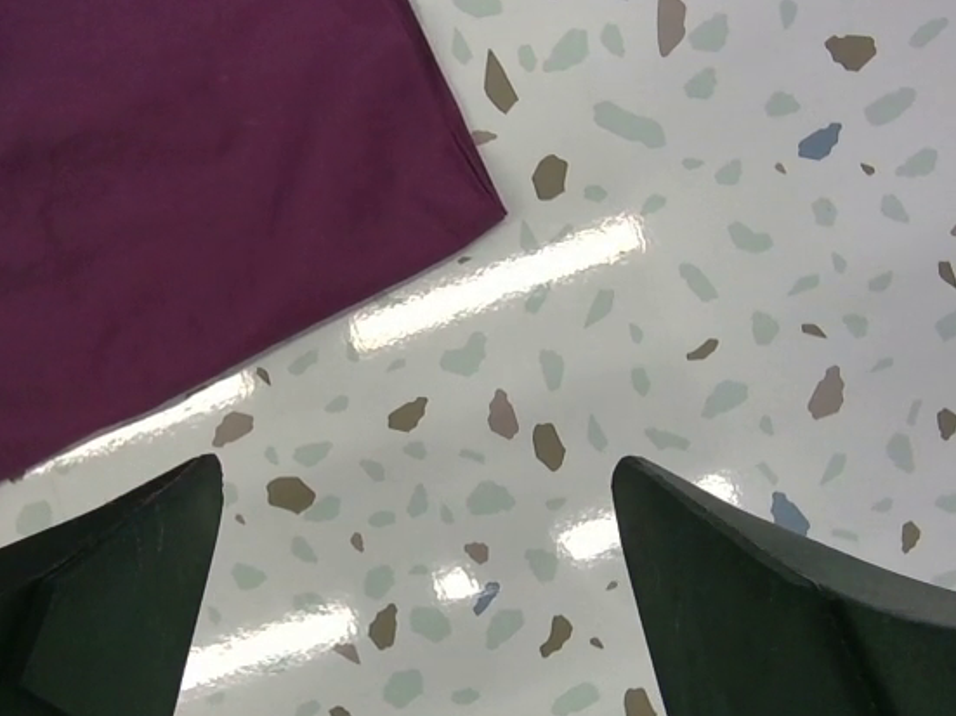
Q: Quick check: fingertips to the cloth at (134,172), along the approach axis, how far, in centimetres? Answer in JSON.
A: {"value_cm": 17.9}
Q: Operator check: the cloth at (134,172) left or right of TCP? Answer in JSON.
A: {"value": "left"}
